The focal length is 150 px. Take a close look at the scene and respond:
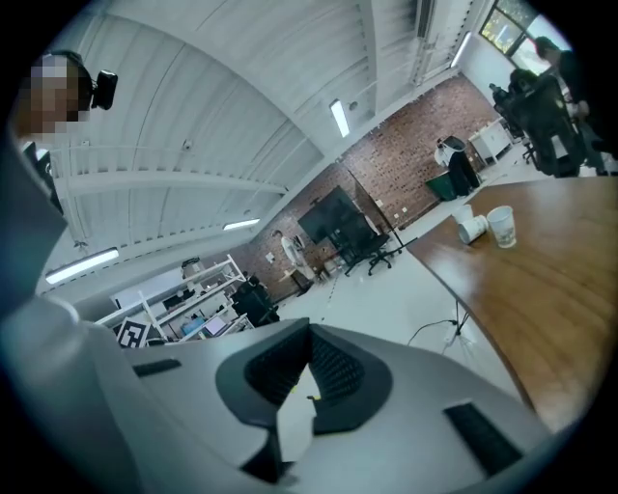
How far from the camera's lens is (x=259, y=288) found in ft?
6.689

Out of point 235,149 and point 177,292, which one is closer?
point 235,149

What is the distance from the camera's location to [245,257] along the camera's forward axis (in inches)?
214.28

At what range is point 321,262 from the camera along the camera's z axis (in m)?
4.271

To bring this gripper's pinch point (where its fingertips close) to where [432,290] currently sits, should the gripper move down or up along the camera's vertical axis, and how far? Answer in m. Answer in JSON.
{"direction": "down", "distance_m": 0.391}

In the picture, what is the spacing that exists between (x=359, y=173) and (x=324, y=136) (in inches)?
47.98

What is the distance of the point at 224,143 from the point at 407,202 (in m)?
3.844

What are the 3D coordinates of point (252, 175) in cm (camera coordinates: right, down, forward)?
(-113.4, -144.8, 275.4)

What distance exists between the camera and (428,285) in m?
1.224

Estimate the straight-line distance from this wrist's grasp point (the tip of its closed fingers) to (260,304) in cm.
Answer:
216.5

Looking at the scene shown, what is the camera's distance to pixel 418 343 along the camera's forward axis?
79.1 centimetres

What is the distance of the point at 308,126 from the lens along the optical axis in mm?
2393

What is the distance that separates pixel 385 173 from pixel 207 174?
3.725m

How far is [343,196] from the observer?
9.491ft

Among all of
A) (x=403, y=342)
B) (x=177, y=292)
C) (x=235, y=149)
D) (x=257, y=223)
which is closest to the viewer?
(x=403, y=342)

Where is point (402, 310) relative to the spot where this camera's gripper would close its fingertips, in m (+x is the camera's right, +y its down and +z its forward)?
(0.940, 0.591, 1.113)

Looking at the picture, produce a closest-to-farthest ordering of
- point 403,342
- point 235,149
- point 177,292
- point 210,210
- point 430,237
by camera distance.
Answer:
point 430,237
point 403,342
point 235,149
point 177,292
point 210,210

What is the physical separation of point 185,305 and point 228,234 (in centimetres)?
261.3

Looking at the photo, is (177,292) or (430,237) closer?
(430,237)

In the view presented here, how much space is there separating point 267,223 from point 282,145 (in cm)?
264.6

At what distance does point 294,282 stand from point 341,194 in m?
3.202

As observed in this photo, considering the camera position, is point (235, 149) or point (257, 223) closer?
point (235, 149)

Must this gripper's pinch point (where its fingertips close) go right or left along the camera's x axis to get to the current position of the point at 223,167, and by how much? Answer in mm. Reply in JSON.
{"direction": "left", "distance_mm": 1381}

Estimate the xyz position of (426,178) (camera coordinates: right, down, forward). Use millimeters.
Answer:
(2819, -1566, 2721)

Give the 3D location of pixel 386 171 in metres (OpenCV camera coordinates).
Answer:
(1.916, -1.781, 3.054)

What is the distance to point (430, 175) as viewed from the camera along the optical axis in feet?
8.725

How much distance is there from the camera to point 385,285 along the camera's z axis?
1820mm
